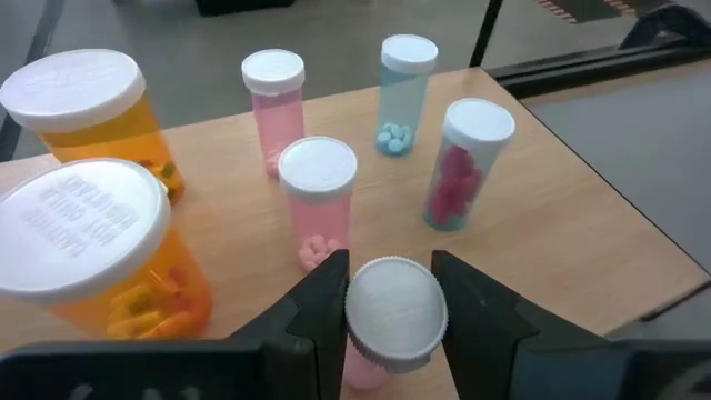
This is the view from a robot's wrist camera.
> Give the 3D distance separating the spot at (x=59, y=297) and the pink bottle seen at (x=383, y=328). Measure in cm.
7.8 centimetres.
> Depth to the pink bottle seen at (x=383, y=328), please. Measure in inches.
3.3 inches.
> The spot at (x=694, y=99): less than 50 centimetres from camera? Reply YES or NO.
YES.
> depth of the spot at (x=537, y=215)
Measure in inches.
7.4 inches.
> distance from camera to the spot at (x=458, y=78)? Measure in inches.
10.5 inches.
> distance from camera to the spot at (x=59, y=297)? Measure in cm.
8.5 centimetres.
